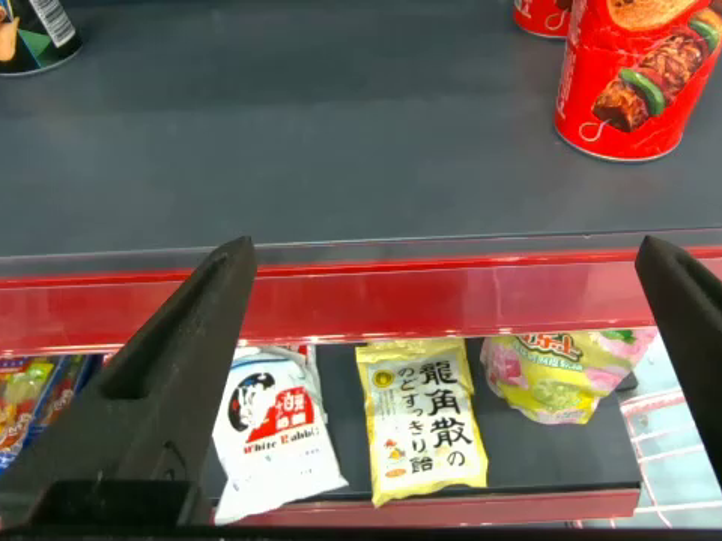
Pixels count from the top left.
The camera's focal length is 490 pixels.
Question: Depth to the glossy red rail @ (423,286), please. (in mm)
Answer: about 214mm

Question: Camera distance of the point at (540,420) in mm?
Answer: about 538mm

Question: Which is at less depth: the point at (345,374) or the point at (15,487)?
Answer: the point at (15,487)

